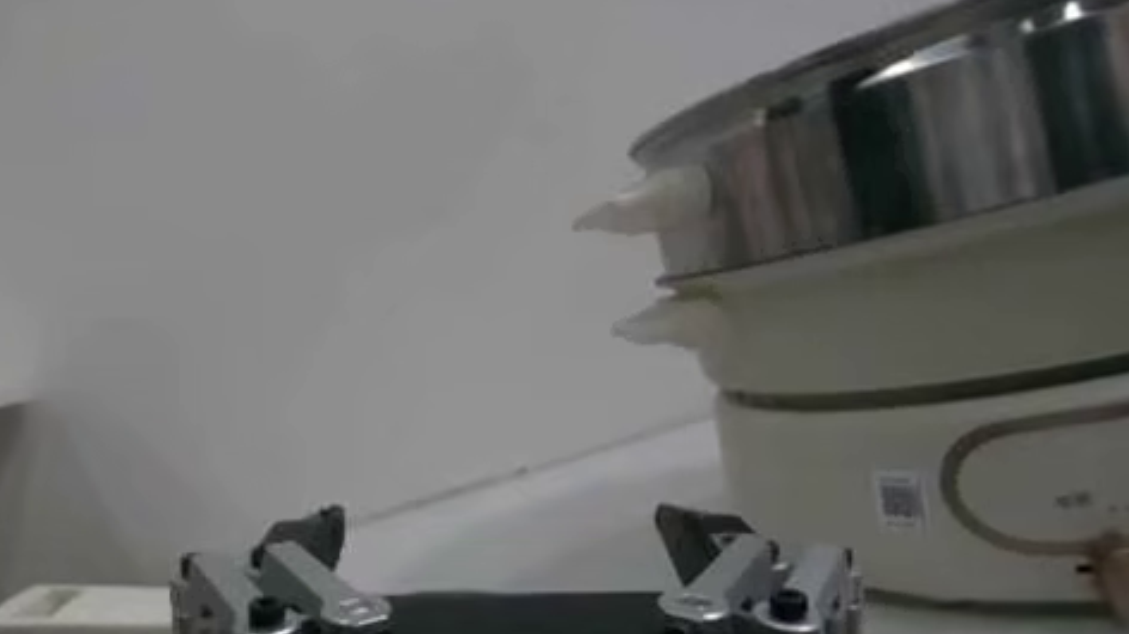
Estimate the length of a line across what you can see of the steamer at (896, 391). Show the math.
Physical size ≈ 22.0 cm
Edges: (896, 22), (896, 592)
Size in the image = 592 - 22 = 570 px
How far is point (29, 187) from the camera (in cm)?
69.9
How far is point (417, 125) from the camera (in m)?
0.715
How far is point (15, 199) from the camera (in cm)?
69.9
